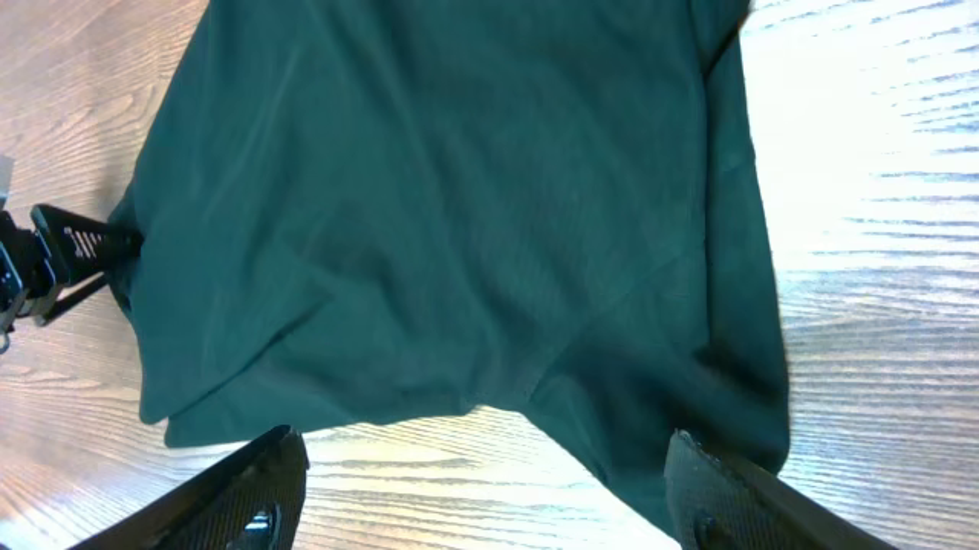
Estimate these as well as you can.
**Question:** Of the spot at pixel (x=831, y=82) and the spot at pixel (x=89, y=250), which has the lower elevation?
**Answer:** the spot at pixel (x=831, y=82)

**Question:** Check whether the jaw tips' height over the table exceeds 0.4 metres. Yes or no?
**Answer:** no

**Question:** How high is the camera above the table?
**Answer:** 0.246 metres

